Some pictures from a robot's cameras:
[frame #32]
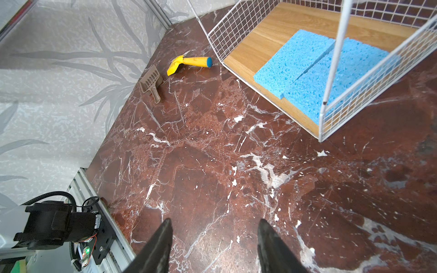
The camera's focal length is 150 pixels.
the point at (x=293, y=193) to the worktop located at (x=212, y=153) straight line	16.1 cm.
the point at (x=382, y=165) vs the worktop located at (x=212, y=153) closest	The point at (x=382, y=165).
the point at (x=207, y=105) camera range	39.1 cm.
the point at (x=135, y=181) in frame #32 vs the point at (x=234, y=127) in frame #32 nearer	The point at (x=234, y=127) in frame #32.
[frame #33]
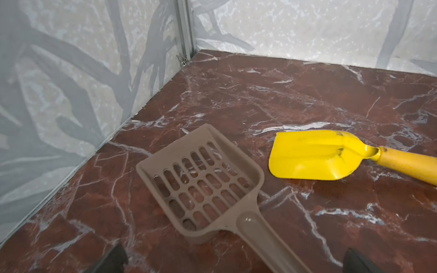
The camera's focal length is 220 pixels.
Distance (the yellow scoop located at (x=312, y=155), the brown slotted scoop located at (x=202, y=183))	11.3 cm.
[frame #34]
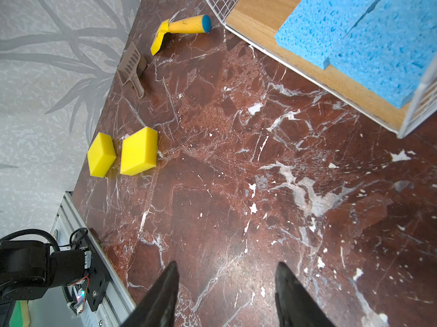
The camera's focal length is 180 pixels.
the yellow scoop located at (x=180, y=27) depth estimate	36.7 cm.
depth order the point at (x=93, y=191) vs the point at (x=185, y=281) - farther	The point at (x=93, y=191).
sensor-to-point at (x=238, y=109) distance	26.9 cm.
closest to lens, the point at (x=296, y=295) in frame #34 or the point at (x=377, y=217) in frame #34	The point at (x=296, y=295) in frame #34.
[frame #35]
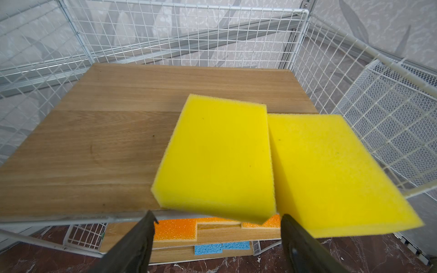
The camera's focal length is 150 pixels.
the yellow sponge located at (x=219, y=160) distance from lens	9.9 cm.
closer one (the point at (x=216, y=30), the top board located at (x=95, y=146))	The top board located at (x=95, y=146).
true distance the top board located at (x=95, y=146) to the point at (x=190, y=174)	10.1 cm.
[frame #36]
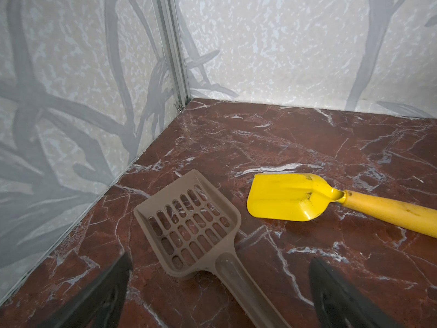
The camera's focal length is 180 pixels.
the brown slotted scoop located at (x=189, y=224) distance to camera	21.6 cm.
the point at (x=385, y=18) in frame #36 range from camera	29.7 cm.
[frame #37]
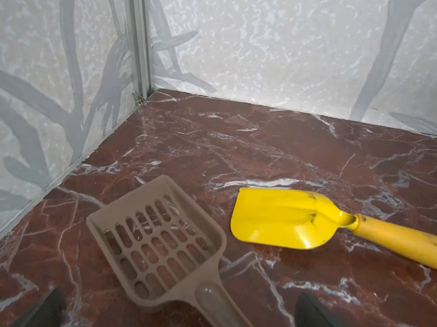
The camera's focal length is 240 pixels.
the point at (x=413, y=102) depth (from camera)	42.5 cm.
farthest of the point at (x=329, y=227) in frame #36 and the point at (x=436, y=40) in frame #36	The point at (x=436, y=40) in frame #36.
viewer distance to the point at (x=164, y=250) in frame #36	19.6 cm.
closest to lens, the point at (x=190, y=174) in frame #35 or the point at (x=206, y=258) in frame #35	The point at (x=190, y=174) in frame #35.
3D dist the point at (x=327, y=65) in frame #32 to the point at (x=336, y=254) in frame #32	24.5 cm.
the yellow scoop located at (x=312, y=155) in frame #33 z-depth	21.5 cm.
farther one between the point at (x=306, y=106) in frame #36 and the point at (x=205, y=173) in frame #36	The point at (x=306, y=106) in frame #36.
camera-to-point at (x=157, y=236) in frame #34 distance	31.3 cm.
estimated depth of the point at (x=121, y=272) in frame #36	8.8 cm.
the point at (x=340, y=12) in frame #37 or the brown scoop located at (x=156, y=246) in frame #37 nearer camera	The brown scoop located at (x=156, y=246) in frame #37.
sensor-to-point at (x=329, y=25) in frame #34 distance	18.4 cm.
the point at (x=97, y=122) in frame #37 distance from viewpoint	38.8 cm.
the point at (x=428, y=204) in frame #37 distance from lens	29.0 cm.
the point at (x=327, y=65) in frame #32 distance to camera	24.2 cm.
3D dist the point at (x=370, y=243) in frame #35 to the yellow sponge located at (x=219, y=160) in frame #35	66.1 cm.
